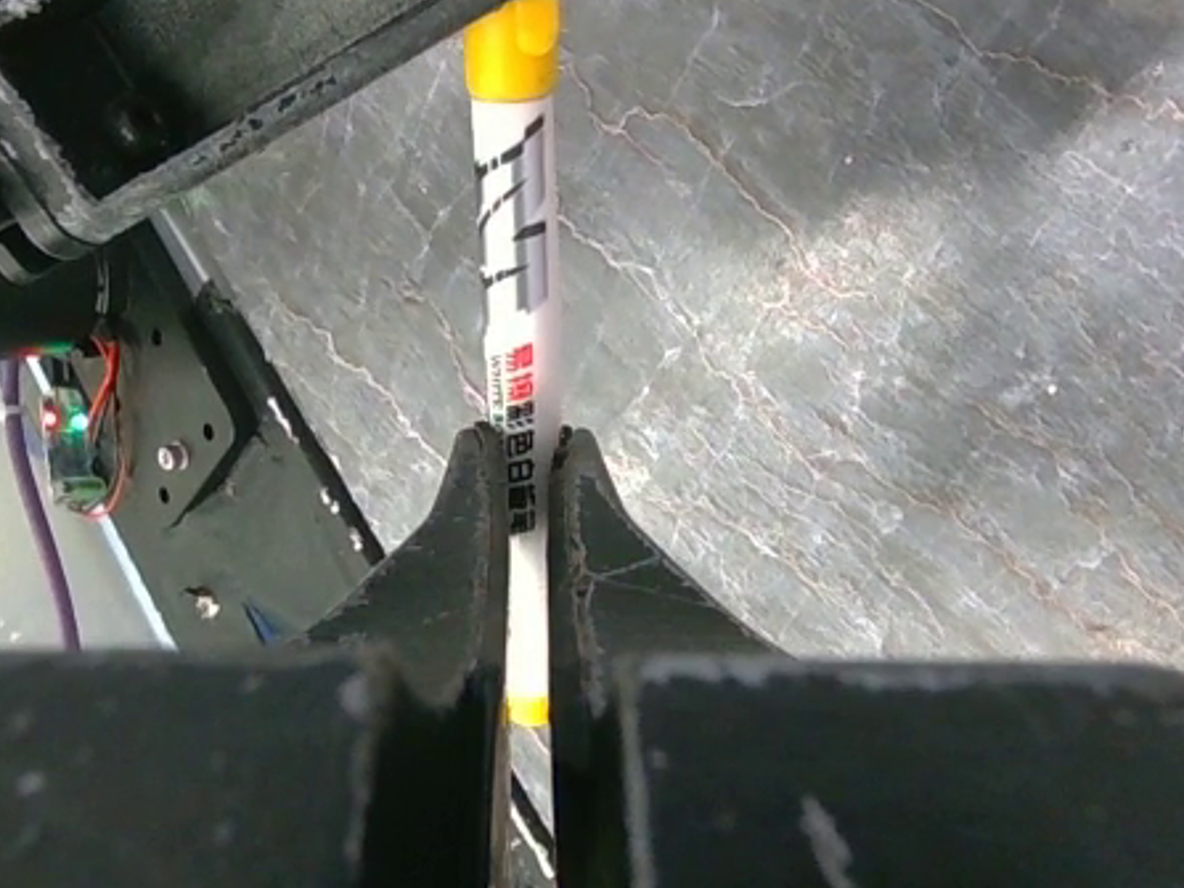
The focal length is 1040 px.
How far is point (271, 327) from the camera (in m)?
0.33
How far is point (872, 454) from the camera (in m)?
0.21
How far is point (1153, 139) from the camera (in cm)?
17.3
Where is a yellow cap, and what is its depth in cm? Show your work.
Position in the image: (507, 46)
Edges: (464, 42), (557, 42)
Size in the image = 557 - 464 = 93 px
Real size ≈ 1.1 cm
Depth = focal length × real size / size in the image = 1040 × 1.1 / 93 = 12.3 cm
